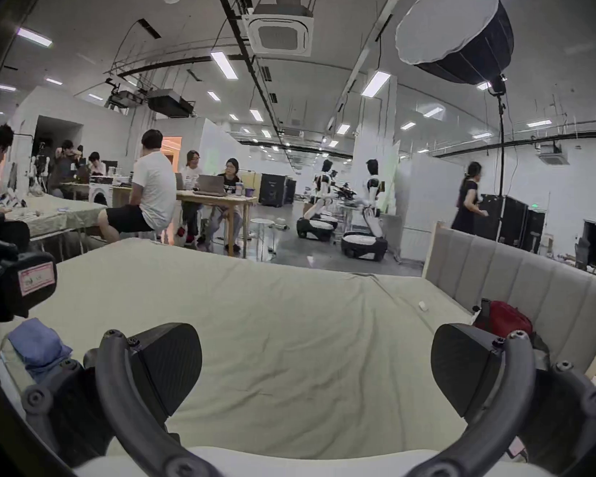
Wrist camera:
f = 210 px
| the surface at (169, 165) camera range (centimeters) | 152 |
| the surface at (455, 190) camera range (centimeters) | 262 |
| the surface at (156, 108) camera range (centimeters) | 485 |
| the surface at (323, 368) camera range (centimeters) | 47 |
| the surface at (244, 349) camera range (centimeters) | 50 |
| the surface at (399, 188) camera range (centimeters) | 329 |
